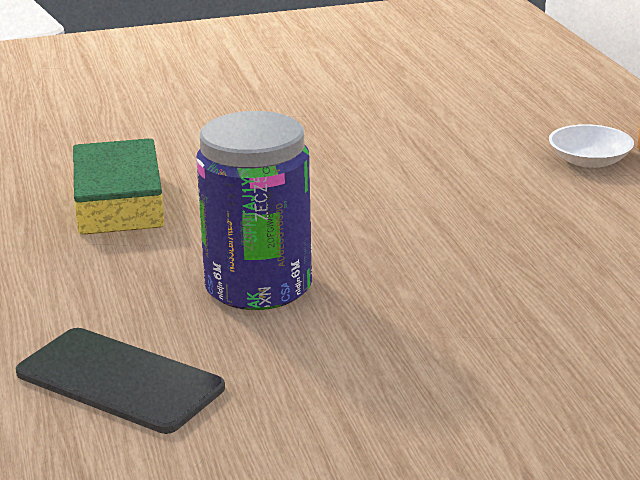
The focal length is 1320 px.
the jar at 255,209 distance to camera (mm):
968
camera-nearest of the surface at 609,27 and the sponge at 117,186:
sponge at 117,186
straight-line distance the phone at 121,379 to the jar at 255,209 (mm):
158
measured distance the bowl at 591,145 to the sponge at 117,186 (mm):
459
